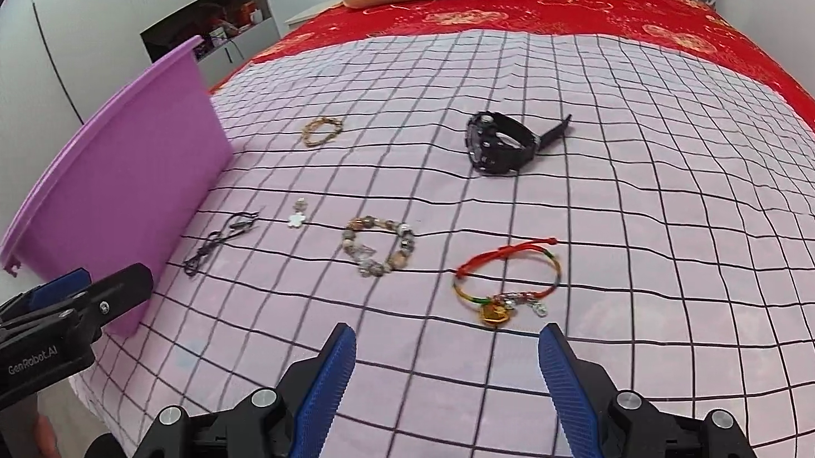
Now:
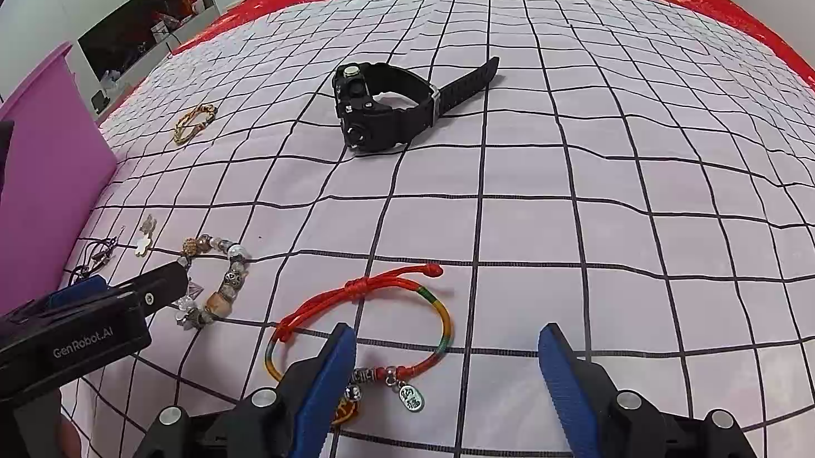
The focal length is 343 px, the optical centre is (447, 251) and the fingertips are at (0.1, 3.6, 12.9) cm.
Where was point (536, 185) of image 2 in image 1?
[600, 203]
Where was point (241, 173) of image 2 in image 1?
[392, 176]
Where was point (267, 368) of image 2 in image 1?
[457, 294]
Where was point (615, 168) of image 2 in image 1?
[646, 195]
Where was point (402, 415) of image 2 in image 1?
[535, 319]
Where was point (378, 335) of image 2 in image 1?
[518, 277]
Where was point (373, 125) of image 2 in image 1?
[500, 157]
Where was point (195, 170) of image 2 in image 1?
[343, 169]
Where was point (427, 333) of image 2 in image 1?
[546, 276]
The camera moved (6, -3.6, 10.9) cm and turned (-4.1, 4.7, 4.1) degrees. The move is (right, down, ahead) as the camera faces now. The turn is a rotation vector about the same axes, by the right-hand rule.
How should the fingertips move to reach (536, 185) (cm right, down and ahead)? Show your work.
In image 1: (600, 203)
Lens distortion: too large to triangulate
Depth ~ 16.7 cm
Right of the camera ~ 4.5 cm
Down from the camera ~ -3.3 cm
Offset = (right, down, depth) - fingertips = (4.5, -3.3, 16.7) - (0.1, 3.6, 12.9) = (4.4, -6.9, 3.8) cm
Between the fingers? no
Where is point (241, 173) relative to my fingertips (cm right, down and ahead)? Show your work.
In image 1: (392, 176)
Lens distortion: too large to triangulate
Depth ~ 20.5 cm
Right of the camera ~ -14.5 cm
Down from the camera ~ -5.5 cm
Offset = (right, down, depth) - fingertips = (-14.5, -5.5, 20.5) - (0.1, 3.6, 12.9) = (-14.6, -9.1, 7.6) cm
Between the fingers? no
